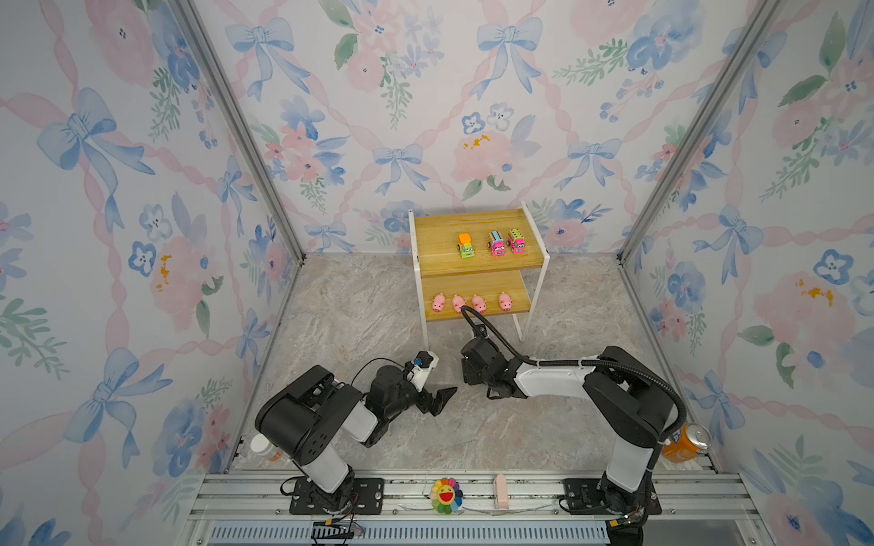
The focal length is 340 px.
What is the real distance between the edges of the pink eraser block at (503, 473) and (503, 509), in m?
0.067
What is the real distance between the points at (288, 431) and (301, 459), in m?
0.041
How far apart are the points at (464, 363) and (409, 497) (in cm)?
32.8
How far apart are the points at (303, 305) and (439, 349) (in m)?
0.466
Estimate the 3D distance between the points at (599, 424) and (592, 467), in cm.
10.7
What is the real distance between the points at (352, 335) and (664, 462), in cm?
87.1
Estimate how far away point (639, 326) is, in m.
1.053
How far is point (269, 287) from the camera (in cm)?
108.1
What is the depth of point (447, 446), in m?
0.830
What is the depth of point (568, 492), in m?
0.760
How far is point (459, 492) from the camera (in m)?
0.761
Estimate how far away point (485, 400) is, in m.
0.900
